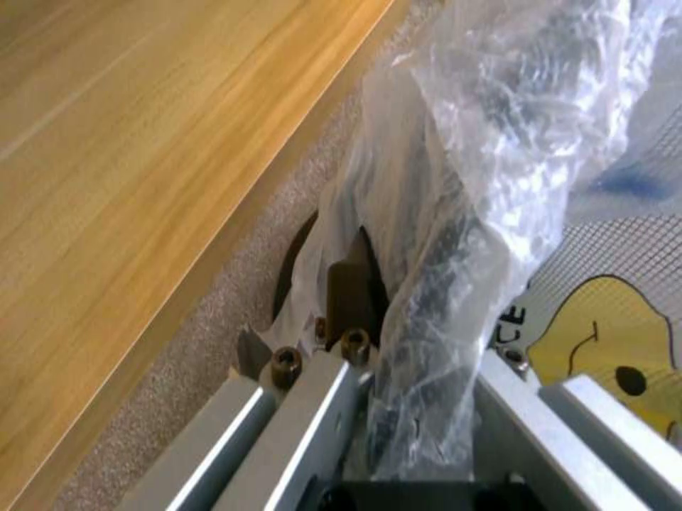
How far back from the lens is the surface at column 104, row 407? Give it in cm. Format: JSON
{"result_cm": 24.7}
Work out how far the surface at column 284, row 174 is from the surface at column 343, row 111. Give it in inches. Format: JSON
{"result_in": 4.8}
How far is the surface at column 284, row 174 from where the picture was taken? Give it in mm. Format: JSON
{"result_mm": 352}
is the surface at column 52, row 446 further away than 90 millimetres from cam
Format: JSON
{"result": true}
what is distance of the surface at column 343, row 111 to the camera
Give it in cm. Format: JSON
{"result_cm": 42.7}
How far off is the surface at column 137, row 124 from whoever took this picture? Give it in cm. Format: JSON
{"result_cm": 25.8}
